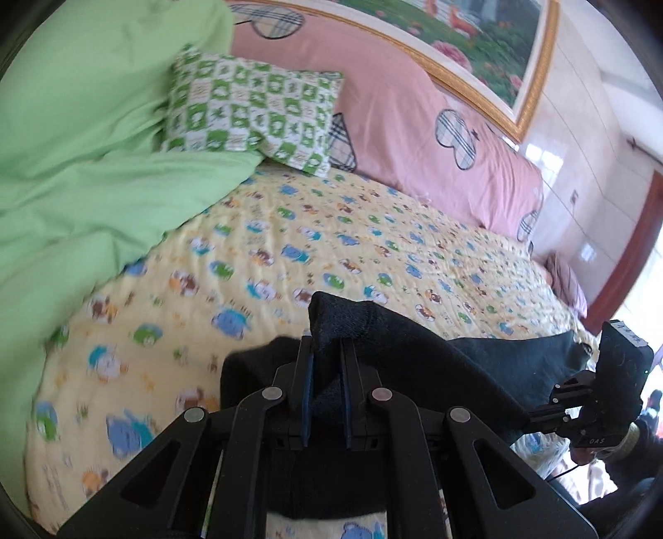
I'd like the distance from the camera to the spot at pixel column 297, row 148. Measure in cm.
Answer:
47 centimetres
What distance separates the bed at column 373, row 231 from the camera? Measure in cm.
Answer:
48 centimetres
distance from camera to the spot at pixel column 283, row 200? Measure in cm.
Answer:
44 centimetres
